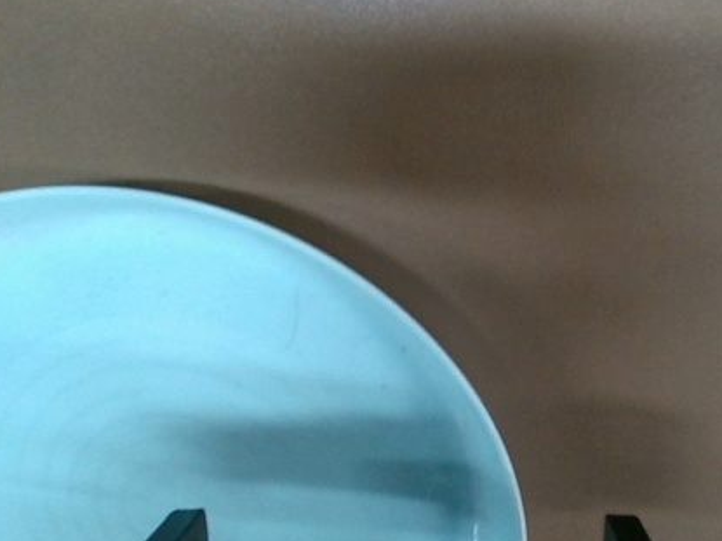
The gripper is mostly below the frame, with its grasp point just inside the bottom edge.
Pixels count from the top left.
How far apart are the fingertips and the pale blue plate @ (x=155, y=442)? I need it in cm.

7.1

